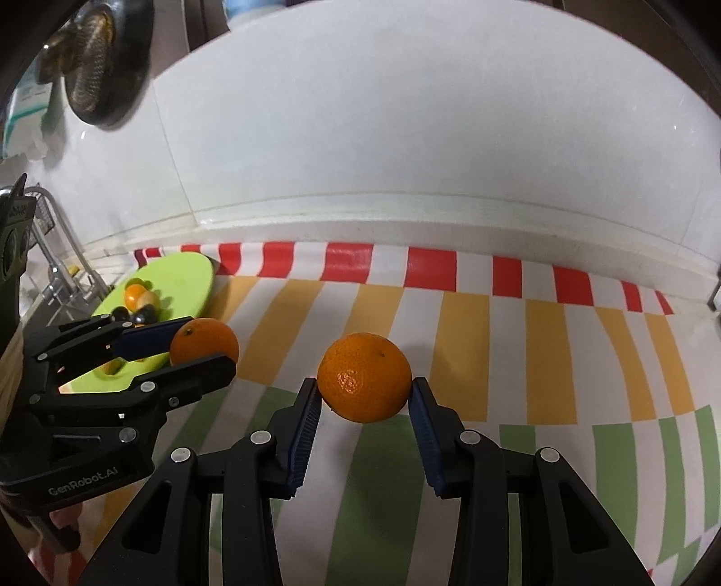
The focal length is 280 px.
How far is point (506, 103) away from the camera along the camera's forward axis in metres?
0.143

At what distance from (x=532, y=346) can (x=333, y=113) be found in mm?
233

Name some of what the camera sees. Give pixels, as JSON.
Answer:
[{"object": "hanging pan", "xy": [102, 59]}, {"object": "faucet", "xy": [62, 275]}]

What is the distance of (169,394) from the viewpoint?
0.089m

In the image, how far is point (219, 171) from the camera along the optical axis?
0.234 metres

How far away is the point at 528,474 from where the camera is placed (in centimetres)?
6.1

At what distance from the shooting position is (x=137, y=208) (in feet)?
0.942

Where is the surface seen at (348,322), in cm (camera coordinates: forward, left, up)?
(20.6, 1.2, -0.9)

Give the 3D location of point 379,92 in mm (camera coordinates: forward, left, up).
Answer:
(162, -11, 164)

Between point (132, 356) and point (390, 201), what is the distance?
225 mm

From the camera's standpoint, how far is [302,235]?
25.6 cm

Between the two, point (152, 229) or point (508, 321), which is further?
point (152, 229)

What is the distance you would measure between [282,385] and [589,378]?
0.697 ft

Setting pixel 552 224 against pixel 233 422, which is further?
pixel 552 224

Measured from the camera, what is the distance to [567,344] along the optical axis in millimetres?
165

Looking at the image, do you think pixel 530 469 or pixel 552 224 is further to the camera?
pixel 552 224

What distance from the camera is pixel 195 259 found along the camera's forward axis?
0.270 metres

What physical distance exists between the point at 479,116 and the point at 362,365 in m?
0.194
